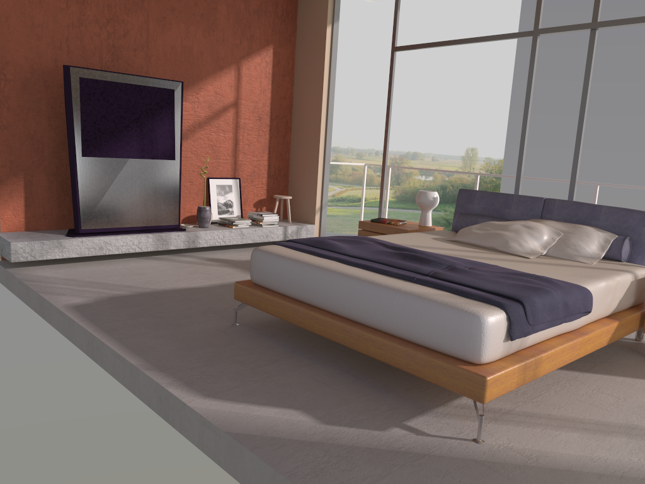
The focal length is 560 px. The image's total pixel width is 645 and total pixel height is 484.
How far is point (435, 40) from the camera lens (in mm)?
23307

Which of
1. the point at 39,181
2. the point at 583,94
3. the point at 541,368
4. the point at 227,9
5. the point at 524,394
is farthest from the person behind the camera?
the point at 227,9

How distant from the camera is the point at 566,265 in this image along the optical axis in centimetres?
379

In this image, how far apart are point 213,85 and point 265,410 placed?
4836 mm

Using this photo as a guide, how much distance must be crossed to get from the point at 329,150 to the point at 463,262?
395 centimetres

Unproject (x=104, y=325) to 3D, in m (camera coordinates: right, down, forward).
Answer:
(-1.45, 0.55, 3.70)

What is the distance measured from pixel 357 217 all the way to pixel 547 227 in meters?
20.2

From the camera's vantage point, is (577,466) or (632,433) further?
(632,433)

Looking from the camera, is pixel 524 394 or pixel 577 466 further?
pixel 524 394

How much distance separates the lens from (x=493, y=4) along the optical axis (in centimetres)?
2319

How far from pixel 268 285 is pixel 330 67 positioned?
4.16 m

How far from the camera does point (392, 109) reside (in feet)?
77.7

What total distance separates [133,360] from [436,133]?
22268 mm

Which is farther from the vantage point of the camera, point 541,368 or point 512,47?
point 512,47

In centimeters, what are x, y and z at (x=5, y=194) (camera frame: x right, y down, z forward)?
(-300, -45, 529)

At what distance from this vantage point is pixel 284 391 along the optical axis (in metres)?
2.87

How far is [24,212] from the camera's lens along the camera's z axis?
5.42 metres

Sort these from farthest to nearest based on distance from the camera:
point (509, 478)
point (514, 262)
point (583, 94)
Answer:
point (583, 94) → point (514, 262) → point (509, 478)

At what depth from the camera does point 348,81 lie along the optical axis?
23.4m

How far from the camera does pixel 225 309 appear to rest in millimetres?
4223

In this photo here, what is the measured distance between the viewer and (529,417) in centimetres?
276

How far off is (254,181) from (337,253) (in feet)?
12.5

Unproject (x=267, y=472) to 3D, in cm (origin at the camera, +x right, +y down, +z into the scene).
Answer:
(-22, 91, 221)
